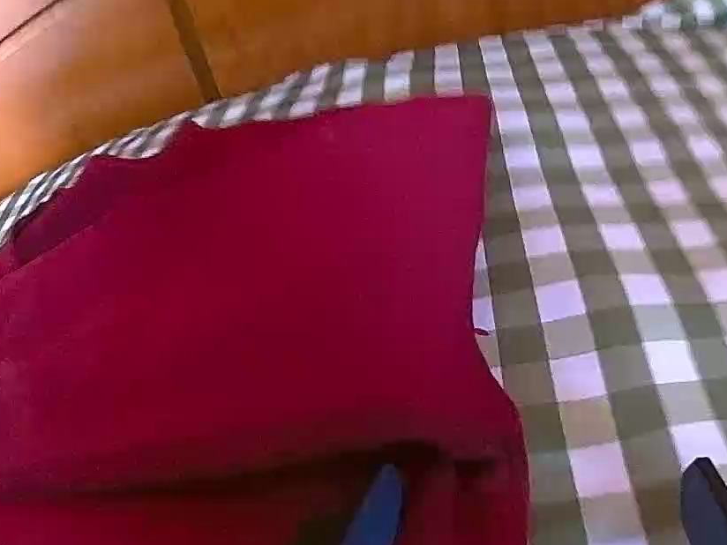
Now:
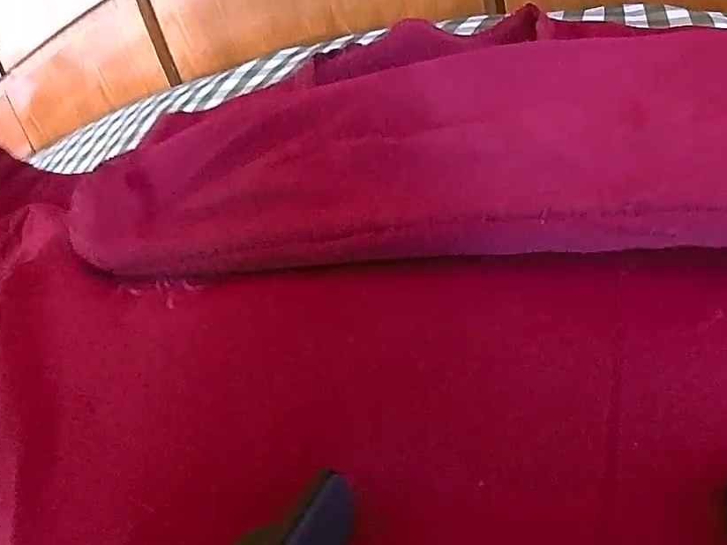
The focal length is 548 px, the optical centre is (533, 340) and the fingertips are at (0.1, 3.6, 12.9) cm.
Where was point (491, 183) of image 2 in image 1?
[59, 422]
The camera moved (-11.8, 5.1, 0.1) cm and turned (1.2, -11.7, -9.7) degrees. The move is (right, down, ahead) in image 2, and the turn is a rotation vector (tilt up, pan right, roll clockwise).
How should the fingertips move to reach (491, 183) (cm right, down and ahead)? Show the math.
In image 1: (59, 422)
Lens distortion: too large to triangulate
Estimated depth: about 15.9 cm
Right of the camera = (x - centre x) * depth / focal length = (491 - 533) * 15.9 / 548 = -1.2 cm
Down from the camera = (y - centre y) * depth / focal length = (183 - 340) * 15.9 / 548 = -4.6 cm
Offset = (right, down, depth) - fingertips = (-1.2, -4.6, 15.9) - (0.1, 3.6, 12.9) = (-1.3, -8.2, 3.0) cm
Between the fingers? no
